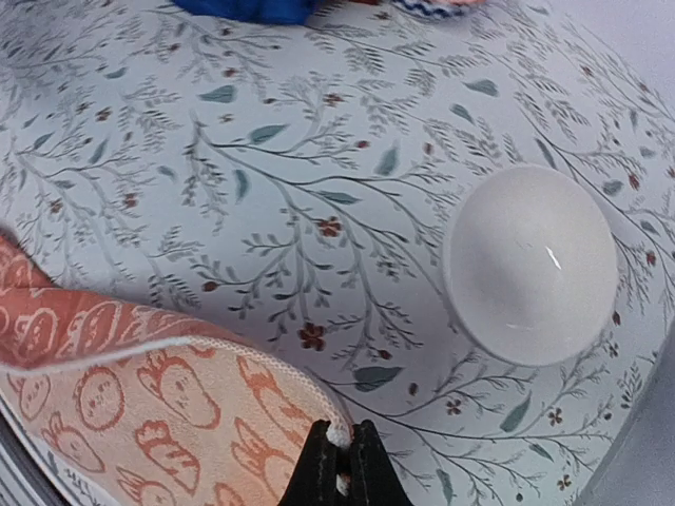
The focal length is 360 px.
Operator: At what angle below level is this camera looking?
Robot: 79°.
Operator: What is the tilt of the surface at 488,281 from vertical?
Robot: 72°.
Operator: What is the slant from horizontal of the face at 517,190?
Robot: 55°.
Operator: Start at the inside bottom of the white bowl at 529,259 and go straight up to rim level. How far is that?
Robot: 52 mm.
